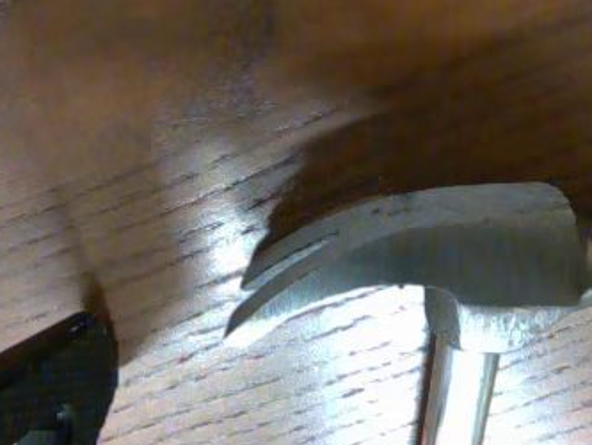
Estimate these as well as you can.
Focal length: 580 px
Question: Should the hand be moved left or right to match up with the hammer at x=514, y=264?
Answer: right

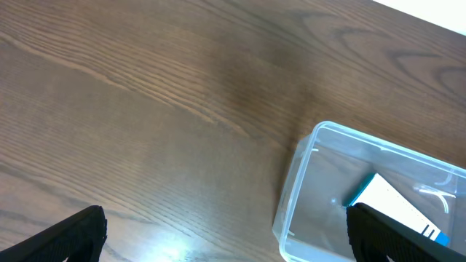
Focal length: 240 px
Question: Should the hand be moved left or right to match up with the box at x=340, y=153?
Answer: right

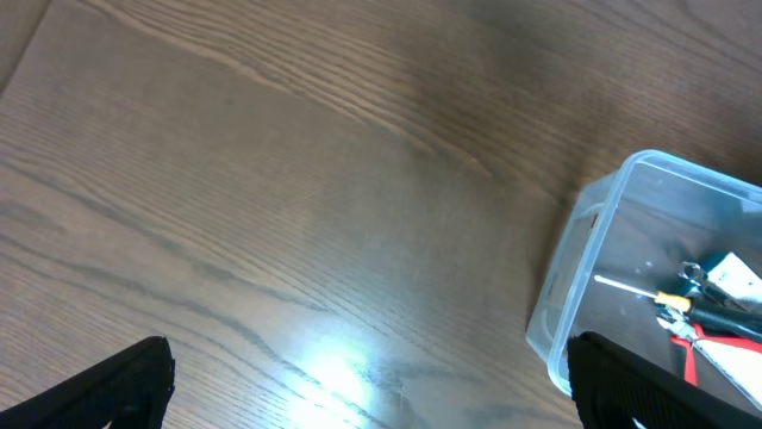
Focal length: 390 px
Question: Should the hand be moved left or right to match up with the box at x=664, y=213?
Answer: right

